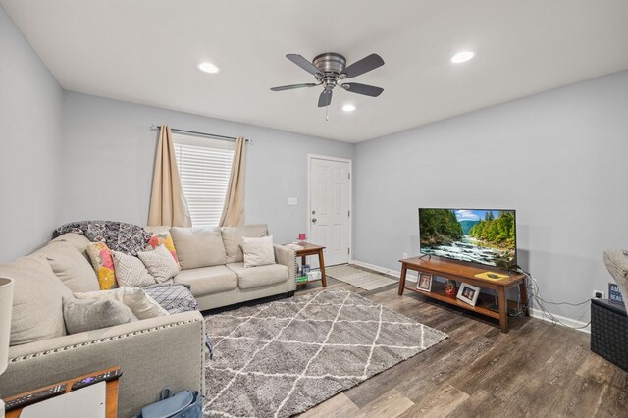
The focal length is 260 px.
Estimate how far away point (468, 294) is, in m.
3.05
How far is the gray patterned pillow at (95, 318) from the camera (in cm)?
126.0
